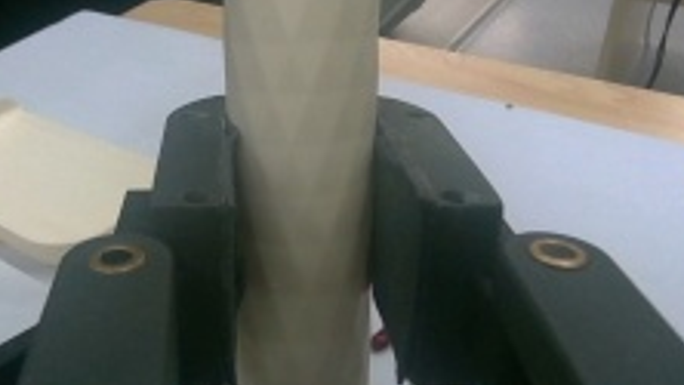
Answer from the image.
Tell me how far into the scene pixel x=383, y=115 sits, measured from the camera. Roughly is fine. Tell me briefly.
The depth is 10 cm.
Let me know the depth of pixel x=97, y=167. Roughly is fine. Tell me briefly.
It's 40 cm away.
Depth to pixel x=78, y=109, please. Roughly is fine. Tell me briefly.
Its depth is about 46 cm.
